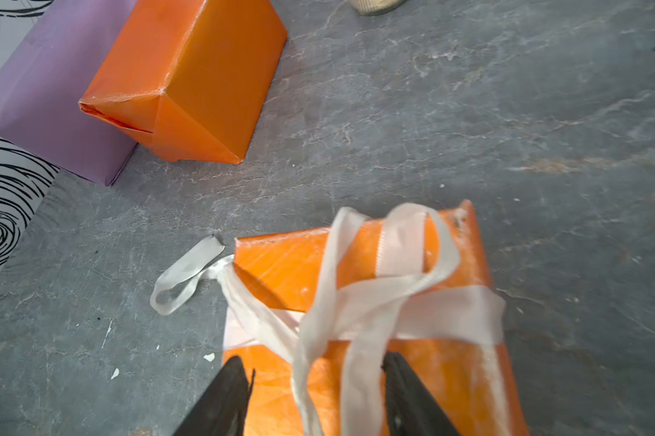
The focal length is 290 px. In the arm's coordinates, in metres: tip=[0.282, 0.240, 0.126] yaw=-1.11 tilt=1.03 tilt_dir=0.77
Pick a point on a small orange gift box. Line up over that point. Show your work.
Small orange gift box: at (464, 371)
Where the gripper would land: (340, 368)
Gap right in the picture ~ 0.043 m
Gap up in the picture ~ -0.001 m
Picture right, in the arm's axes = (cos(yaw), sin(yaw)) = (cos(-1.11), sin(-1.11)) = (0.445, -0.896)
Picture up, in the arm's axes = (-sin(yaw), cos(yaw)) = (0.896, 0.445)
Move = gap right * picture right + gap up * picture up = 0.043 * (0.445, -0.896) + (-0.001) * (0.896, 0.445) = (0.018, -0.039) m
Target = tip + move = (0.282, 0.240) + (0.018, -0.039) = (0.300, 0.201) m
Length of the move = sqrt(0.018**2 + (-0.039)**2) = 0.043 m
Already lined up (within 0.02 m)? 0.043 >= 0.02, so no
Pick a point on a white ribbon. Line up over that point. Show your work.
White ribbon: at (376, 309)
Where the gripper would land: (340, 368)
Gap right in the picture ~ 0.013 m
Gap up in the picture ~ 0.020 m
Picture right, in the arm's axes = (cos(yaw), sin(yaw)) = (cos(-1.11), sin(-1.11)) = (0.445, -0.896)
Picture up, in the arm's axes = (-sin(yaw), cos(yaw)) = (0.896, 0.445)
Move = gap right * picture right + gap up * picture up = 0.013 * (0.445, -0.896) + 0.020 * (0.896, 0.445) = (0.024, -0.003) m
Target = tip + move = (0.282, 0.240) + (0.024, -0.003) = (0.306, 0.237) m
Length of the move = sqrt(0.024**2 + (-0.003)**2) = 0.024 m
Already lined up (within 0.02 m)? 0.024 >= 0.02, so no
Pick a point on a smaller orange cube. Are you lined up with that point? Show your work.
Smaller orange cube: at (180, 83)
Where the gripper would land: (340, 368)
Gap right in the picture ~ -0.133 m
Gap up in the picture ~ 0.196 m
Picture right, in the arm's axes = (cos(yaw), sin(yaw)) = (cos(-1.11), sin(-1.11)) = (0.445, -0.896)
Picture up, in the arm's axes = (-sin(yaw), cos(yaw)) = (0.896, 0.445)
Move = gap right * picture right + gap up * picture up = -0.133 * (0.445, -0.896) + 0.196 * (0.896, 0.445) = (0.116, 0.206) m
Target = tip + move = (0.282, 0.240) + (0.116, 0.206) = (0.398, 0.446) m
Length of the move = sqrt(0.116**2 + 0.206**2) = 0.236 m
Lined up (within 0.02 m)? 0.236 >= 0.02, so no
